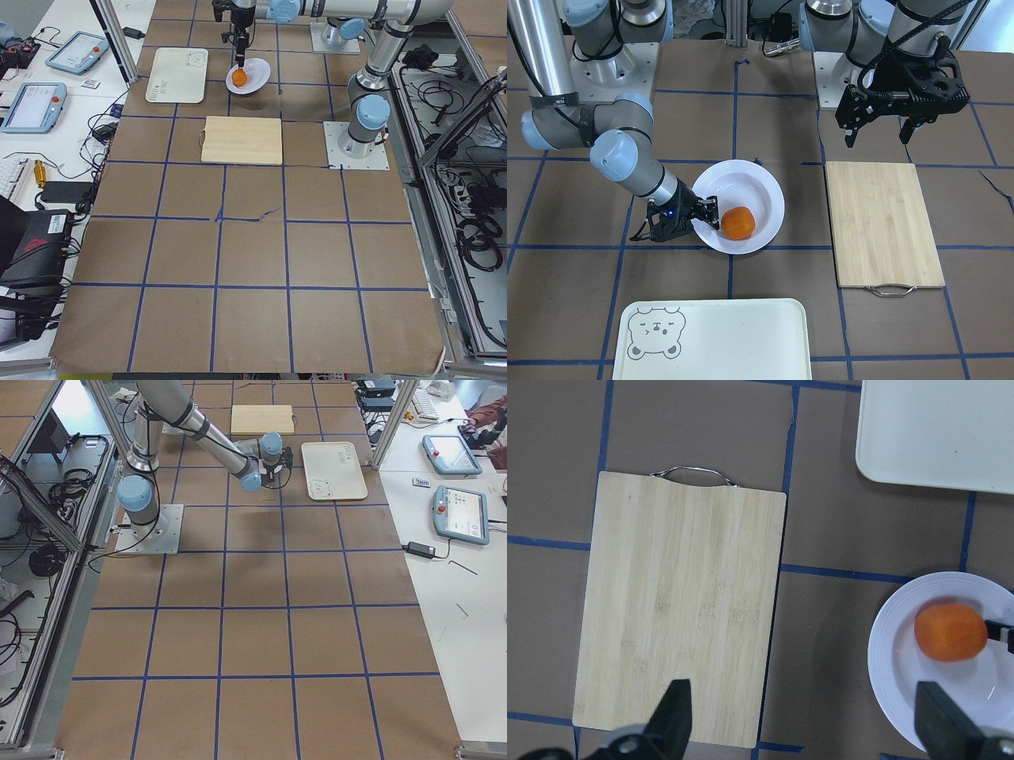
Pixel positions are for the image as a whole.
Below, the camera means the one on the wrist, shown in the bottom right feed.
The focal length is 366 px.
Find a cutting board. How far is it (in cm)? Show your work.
Position in the image: (682, 609)
Edge pixels: (584, 598), (772, 621)
Apparent size = √((772 − 584)² + (621 − 598)²) = 189 px
Actual size ≈ 24.5 cm
Distance from the camera = focal length × actual size ÷ apparent size = 366 × 24.5 ÷ 189 = 47.4 cm
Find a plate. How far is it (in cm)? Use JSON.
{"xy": [895, 657], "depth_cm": 46.4}
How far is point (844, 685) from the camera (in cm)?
48.5
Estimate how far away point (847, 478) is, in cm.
47.5
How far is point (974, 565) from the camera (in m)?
0.481
